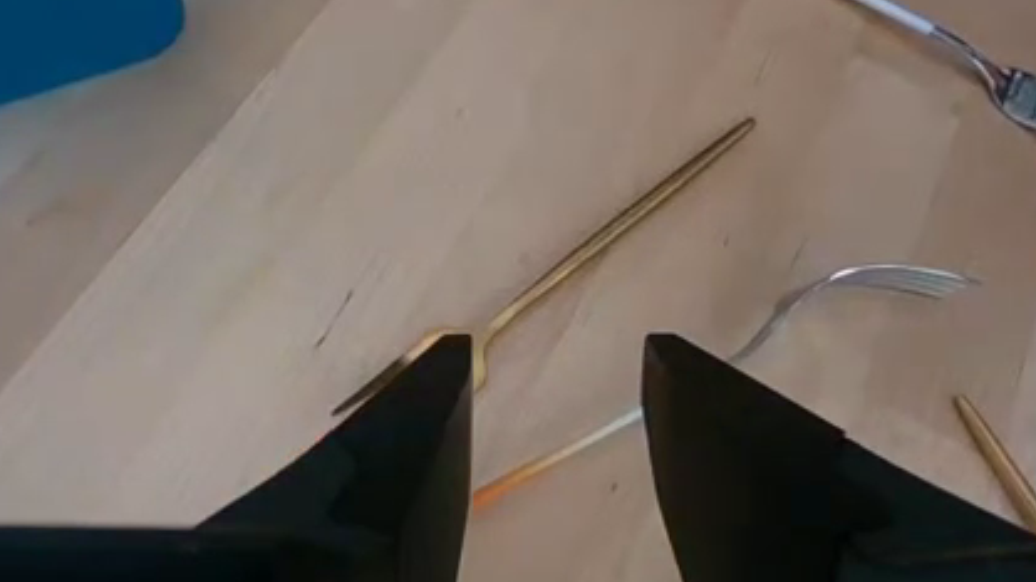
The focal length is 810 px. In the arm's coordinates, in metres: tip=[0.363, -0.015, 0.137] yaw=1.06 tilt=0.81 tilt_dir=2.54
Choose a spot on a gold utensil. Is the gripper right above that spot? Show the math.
Gold utensil: pixel (662, 191)
Spot straight below the gripper: (469, 506)
Gap right in the picture ~ 0.067 m
Gap up in the picture ~ 0.106 m
Picture right, in the arm's axes = (cos(yaw), sin(yaw)) = (cos(1.06), sin(1.06)) = (0.489, 0.872)
Picture up, in the arm's axes = (-sin(yaw), cos(yaw)) = (-0.872, 0.489)
Move = gap right * picture right + gap up * picture up = 0.067 * (0.489, 0.872) + 0.106 * (-0.872, 0.489) = (-0.060, 0.110) m
Goal = tip + move = (0.363, -0.015) + (-0.060, 0.110) = (0.303, 0.095) m
Length of the move = sqrt((-0.060)**2 + 0.110**2) = 0.125 m
Lined up (within 0.02 m)? 0.125 >= 0.02, so no
